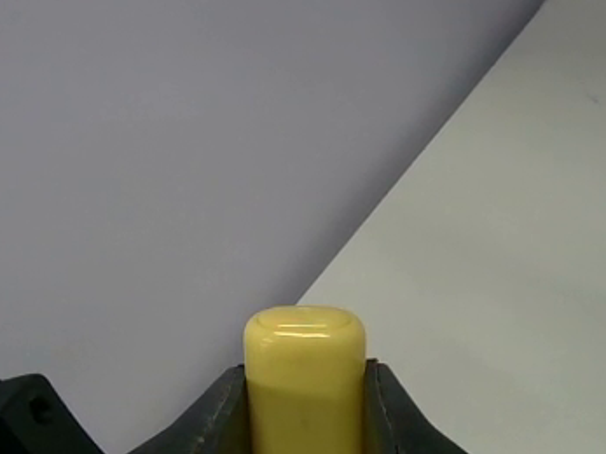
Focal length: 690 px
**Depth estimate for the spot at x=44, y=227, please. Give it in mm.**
528

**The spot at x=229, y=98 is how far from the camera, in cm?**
56.8

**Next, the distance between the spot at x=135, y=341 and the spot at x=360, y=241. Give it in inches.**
8.5

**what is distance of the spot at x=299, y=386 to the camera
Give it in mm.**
133

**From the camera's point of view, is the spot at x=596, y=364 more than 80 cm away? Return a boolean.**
False

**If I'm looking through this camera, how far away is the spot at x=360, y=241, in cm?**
62.6

